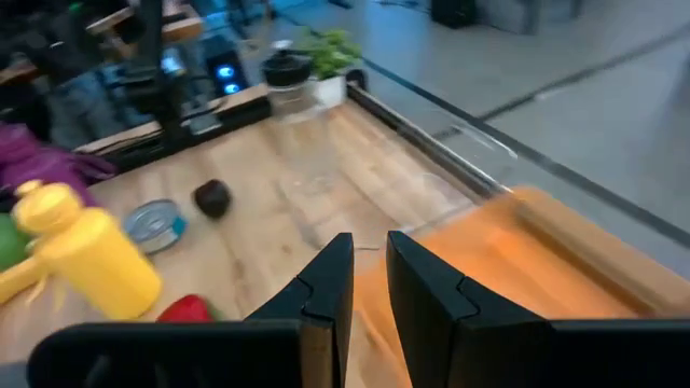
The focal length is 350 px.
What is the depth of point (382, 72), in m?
2.892
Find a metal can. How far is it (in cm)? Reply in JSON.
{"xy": [154, 224], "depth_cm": 51.2}
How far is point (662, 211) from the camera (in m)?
1.475
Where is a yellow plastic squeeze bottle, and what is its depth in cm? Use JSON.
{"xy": [84, 249], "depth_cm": 35.4}
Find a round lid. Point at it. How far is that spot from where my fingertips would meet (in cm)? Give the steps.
Where the fingertips would meet: at (378, 251), depth ~ 10.9 cm
Round lid: at (286, 68), depth ~ 43.0 cm
Forward = object depth - fingertip depth = 43.0 - 10.9 = 32.1 cm
Right of the fingertips ~ -8.1 cm
Down from the fingertips ~ -17.0 cm
Total distance = sqrt(forward**2 + right**2 + down**2) = sqrt(32.1**2 + (-8.1)**2 + (-17.0)**2) = 37.2 cm
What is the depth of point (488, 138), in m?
2.003
